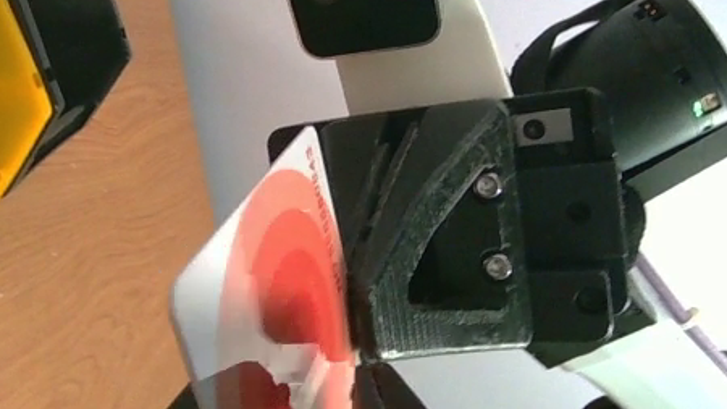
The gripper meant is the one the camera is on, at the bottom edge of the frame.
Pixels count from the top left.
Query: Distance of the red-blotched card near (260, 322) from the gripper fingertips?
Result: 21 millimeters
